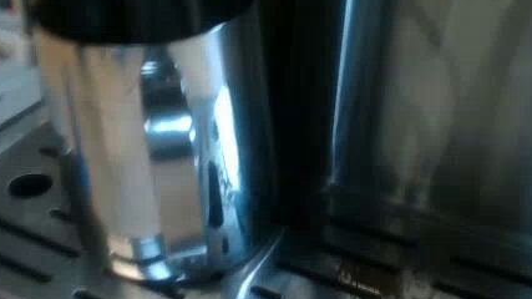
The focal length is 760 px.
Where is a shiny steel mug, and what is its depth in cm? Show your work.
Position in the image: (194, 203)
Edges: (57, 129), (266, 103)
Span in pixels = √((266 − 57)² + (129 − 103)²) = 211 px
True span ≈ 6.9 cm
Distance = focal length × true span ÷ span in pixels = 760 × 6.9 ÷ 211 = 24.9 cm
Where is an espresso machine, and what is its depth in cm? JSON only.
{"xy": [424, 170], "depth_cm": 28.8}
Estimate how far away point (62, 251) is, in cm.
29.2
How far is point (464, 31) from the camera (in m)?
0.25
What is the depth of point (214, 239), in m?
0.26
